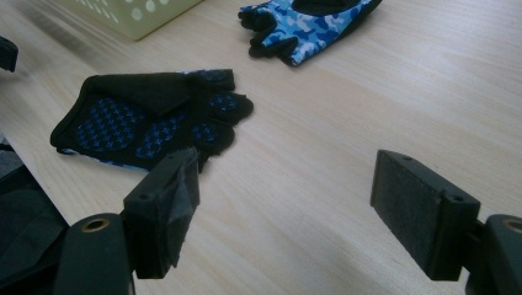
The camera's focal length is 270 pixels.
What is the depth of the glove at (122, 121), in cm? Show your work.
Actual span ≈ 12.5 cm
Edges: (59, 123), (241, 118)
Span in the image = sqrt((241 - 59)^2 + (123 - 118)^2) = 182 px
Depth = focal length * actual span / span in the image = 270 * 12.5 / 182 = 18.5 cm
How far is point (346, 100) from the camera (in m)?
0.18
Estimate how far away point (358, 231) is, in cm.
13.2
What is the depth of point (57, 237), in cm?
24.4
